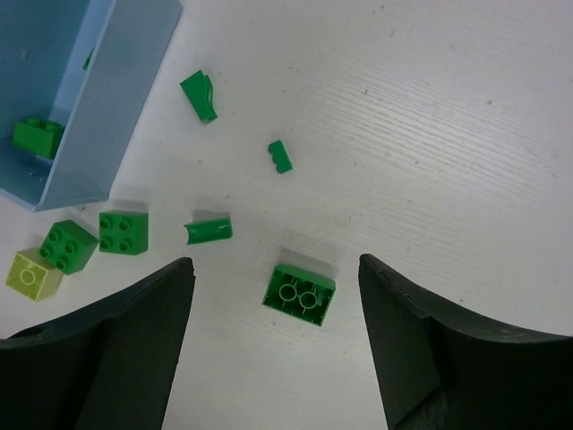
Operator: Which side of centre, left or right, is the only one the lime brick at <34, 278> is present in?
Robot: Left
Operator: Suppose a fan blew on the light blue bin at <48, 36> from the side that faces away from the centre of the picture. Which way would it get pushed, left or right?
Robot: Right
Operator: Assuming grippers parked at each side edge of the image and the closer one picks things up, will the right gripper pick up the light blue bin at <48, 36>?
Robot: No
